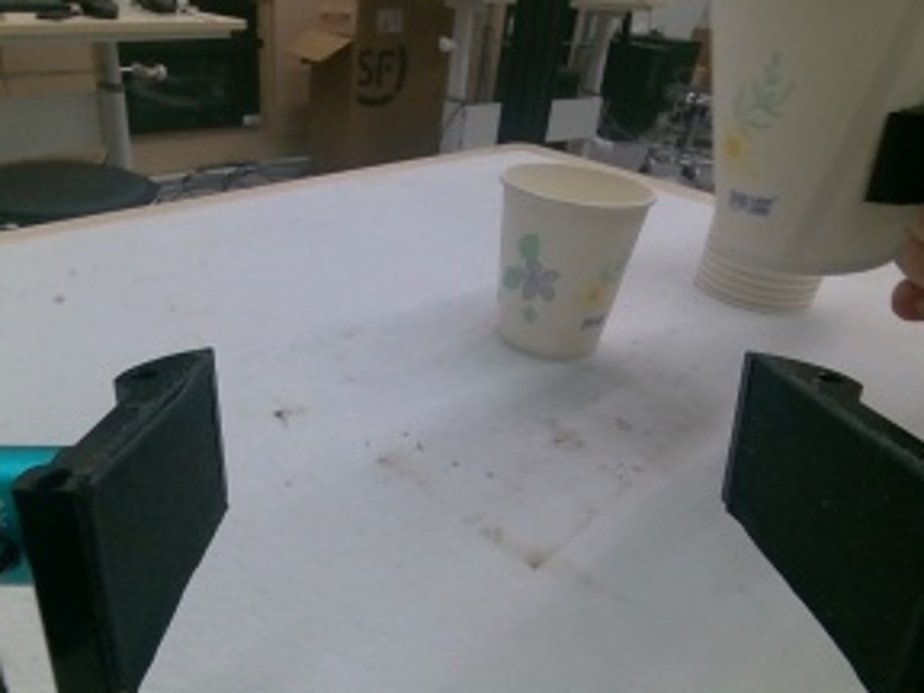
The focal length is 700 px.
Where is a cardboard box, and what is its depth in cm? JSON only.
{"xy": [370, 49], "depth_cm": 247.8}
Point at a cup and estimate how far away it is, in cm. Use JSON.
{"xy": [556, 312], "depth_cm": 32.9}
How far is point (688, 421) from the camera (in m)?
0.308
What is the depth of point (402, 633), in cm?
19.9
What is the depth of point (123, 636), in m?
0.074
